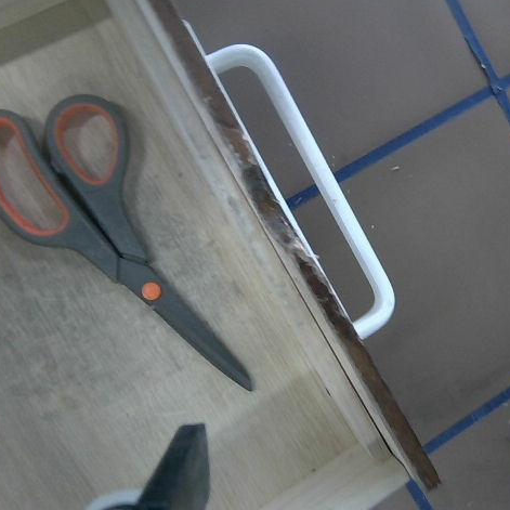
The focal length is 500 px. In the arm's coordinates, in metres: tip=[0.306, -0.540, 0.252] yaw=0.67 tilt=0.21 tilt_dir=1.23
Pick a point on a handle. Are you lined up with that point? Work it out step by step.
Handle: pixel (234, 55)
Spot straight below the gripper: (301, 352)
Gap right in the image ≈ -0.035 m
Gap up in the image ≈ 0.157 m
Image right, in the arm's axes = (cos(yaw), sin(yaw)) = (cos(0.67), sin(0.67)) = (0.784, 0.621)
Image up, in the arm's axes = (-sin(yaw), cos(yaw)) = (-0.621, 0.784)
Move = gap right × image right + gap up × image up = -0.035 × (0.784, 0.621) + 0.157 × (-0.621, 0.784) = (-0.125, 0.101) m
New position = tip + move = (0.306, -0.540) + (-0.125, 0.101) = (0.181, -0.439) m
Length of the move = √((-0.125)² + 0.101²) = 0.161 m
Lined up (within 0.02 m)? 0.161 ≥ 0.02, so no
